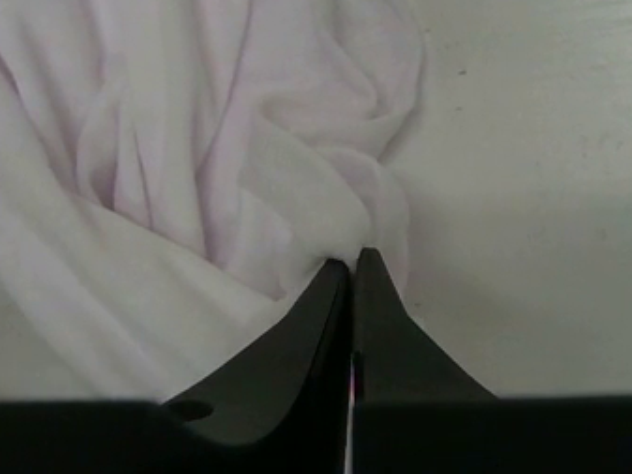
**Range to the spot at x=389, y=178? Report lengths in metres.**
0.195m

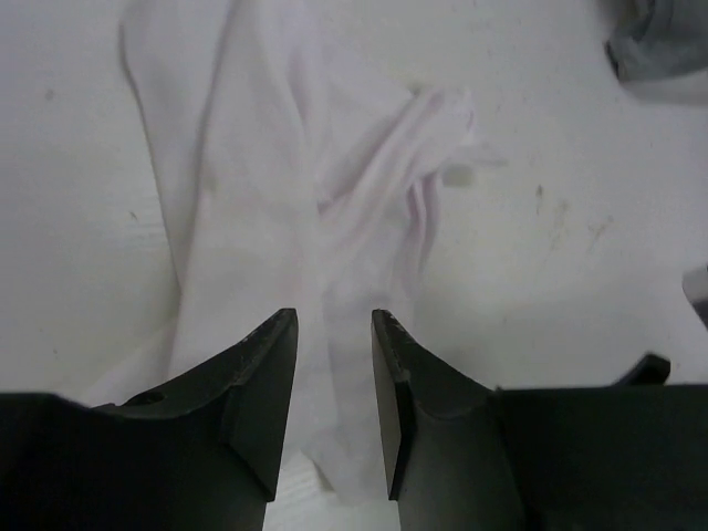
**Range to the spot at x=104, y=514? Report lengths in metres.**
0.045m

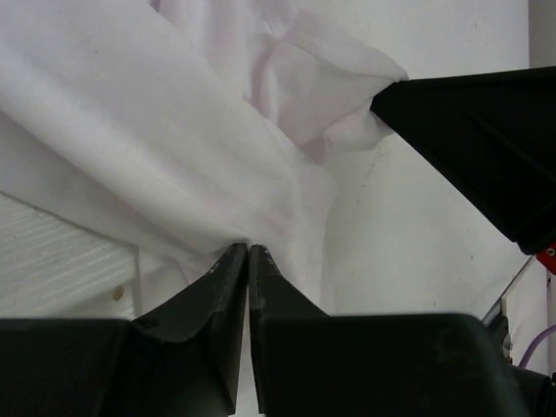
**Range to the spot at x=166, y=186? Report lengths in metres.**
0.138m

